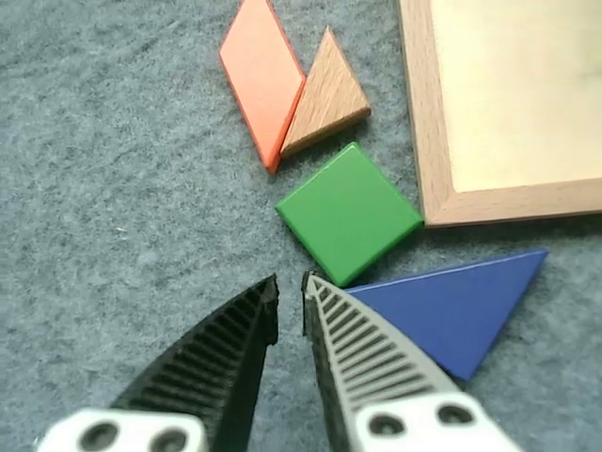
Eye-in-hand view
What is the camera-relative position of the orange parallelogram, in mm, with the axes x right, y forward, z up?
(-14, 151, 53)
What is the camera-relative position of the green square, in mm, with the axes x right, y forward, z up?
(16, 139, 5)
